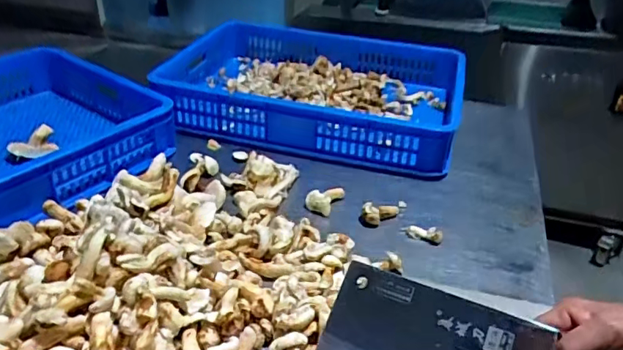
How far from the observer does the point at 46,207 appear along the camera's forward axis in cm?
72.3

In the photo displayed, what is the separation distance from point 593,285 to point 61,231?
1.676m

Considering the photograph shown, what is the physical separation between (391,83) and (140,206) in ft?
2.147

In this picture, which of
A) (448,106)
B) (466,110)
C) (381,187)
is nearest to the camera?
(381,187)

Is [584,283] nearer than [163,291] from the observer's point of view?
No

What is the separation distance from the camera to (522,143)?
121.5 centimetres

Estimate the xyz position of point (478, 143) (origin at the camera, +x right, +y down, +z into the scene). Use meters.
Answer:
(0.331, -0.063, 1.017)

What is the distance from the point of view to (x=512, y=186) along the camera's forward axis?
0.945 m

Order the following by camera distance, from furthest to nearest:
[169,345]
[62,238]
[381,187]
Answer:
[381,187], [62,238], [169,345]

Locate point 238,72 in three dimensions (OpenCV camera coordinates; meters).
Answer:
(-0.166, -0.233, 1.164)

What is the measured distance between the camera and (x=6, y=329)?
1.500 ft

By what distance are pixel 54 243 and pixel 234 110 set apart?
0.393 metres

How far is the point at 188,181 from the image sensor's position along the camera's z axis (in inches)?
32.73

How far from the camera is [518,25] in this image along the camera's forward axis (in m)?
1.605

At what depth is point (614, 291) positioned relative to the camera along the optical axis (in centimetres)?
172.2

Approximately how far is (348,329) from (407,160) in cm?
49.4

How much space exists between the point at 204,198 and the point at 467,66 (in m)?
0.683

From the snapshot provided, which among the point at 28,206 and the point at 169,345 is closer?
the point at 169,345

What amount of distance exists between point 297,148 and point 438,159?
249mm

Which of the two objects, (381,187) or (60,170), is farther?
(381,187)

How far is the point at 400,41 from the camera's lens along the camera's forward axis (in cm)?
112.1

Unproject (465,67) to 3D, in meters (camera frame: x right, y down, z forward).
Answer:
(0.341, -0.237, 1.130)

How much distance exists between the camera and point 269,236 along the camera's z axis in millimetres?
701
